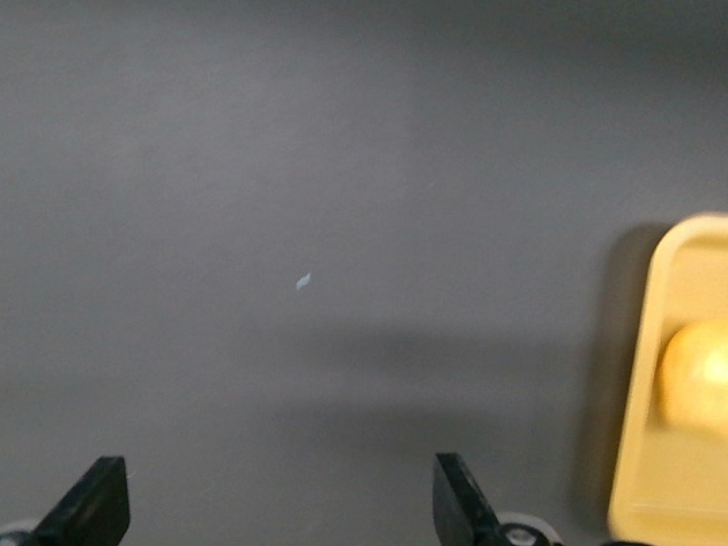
How far ahead of the fingertips, along the gripper's axis, is the potato? [cm] Format: JSON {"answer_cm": 20.5}
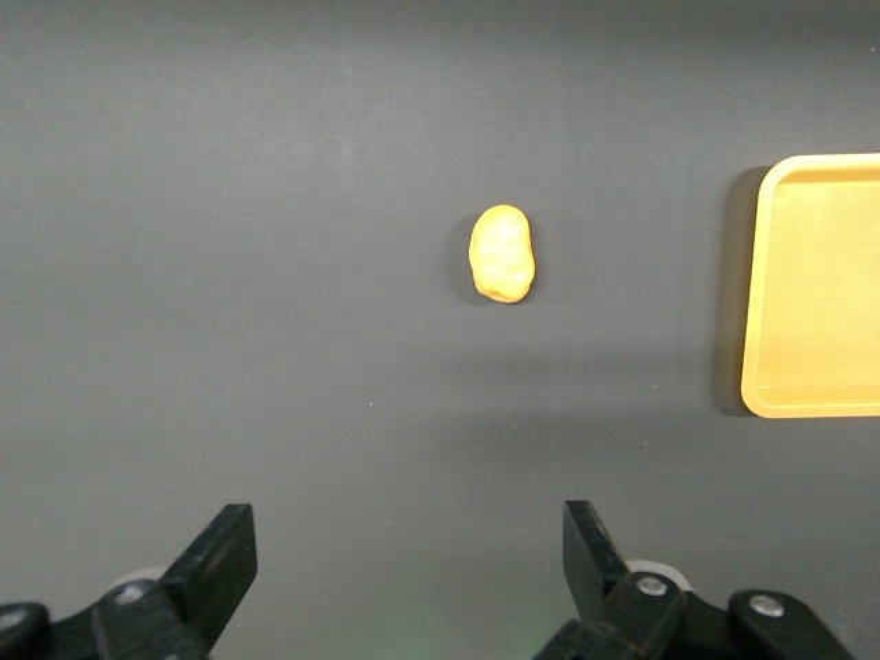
How far ahead of the fingertips, along the gripper's axis, is the potato? [cm] Format: JSON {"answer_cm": 34.4}
